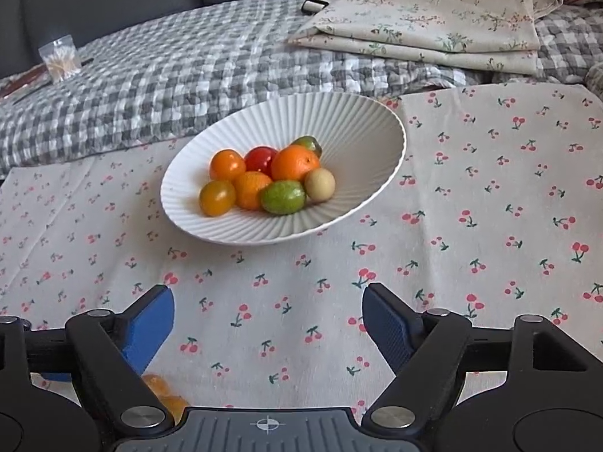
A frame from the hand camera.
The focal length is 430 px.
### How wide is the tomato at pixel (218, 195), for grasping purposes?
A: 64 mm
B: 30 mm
B

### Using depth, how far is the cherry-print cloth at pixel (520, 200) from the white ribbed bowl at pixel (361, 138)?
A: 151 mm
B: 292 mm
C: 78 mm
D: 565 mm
A

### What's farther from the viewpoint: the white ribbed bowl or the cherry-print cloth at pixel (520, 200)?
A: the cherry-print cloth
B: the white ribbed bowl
B

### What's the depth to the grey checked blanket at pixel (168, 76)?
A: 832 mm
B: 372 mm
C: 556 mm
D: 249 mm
C

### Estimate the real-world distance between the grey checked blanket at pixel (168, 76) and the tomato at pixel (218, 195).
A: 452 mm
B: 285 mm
B

